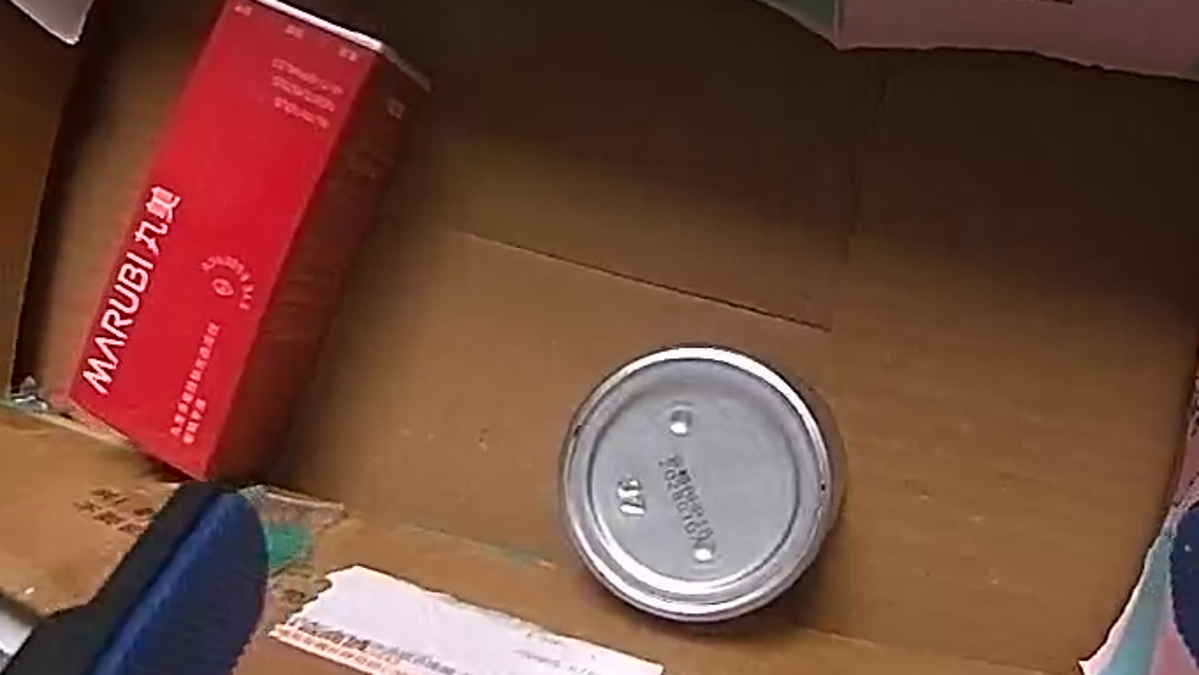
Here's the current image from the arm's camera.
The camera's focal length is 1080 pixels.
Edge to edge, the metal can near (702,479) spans 5.3 centimeters.
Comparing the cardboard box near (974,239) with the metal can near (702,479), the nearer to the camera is the metal can.
